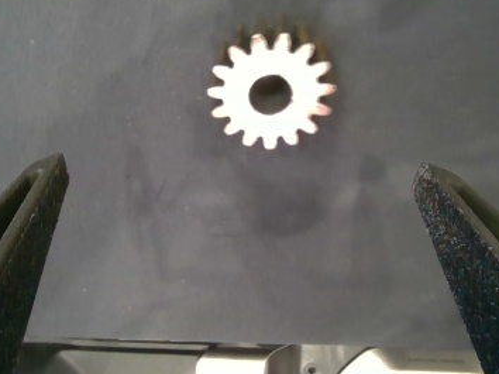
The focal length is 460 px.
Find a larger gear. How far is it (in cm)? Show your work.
Pixel: (274, 61)
Opposite edges: (261, 35), (280, 136)
Span in the image = √((280 − 261)² + (136 − 35)²) = 103 px
Physical span ≈ 3.6 cm
Distance = focal length × physical span / span in the image = 460 × 3.6 / 103 = 16.1 cm
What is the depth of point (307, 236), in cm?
22.3
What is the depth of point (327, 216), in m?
0.215
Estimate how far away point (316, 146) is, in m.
0.193
